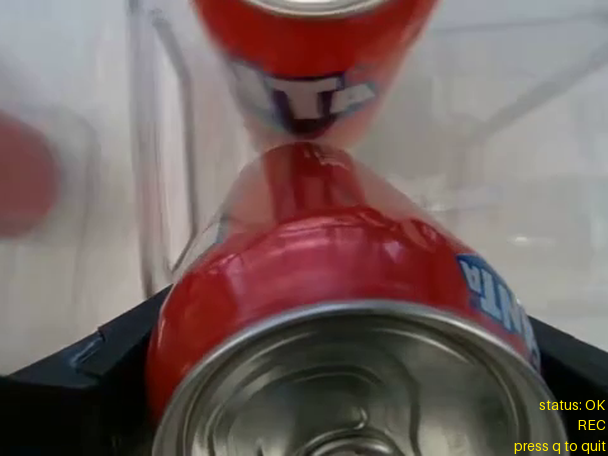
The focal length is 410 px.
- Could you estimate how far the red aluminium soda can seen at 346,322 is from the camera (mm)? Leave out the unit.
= 61
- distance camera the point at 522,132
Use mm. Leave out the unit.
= 215
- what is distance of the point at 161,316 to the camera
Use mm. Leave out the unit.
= 72
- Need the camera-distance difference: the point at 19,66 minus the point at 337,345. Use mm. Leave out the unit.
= 150
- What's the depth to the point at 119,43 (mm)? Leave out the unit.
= 215
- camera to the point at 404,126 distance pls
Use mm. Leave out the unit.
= 214
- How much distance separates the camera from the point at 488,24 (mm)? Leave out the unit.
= 219
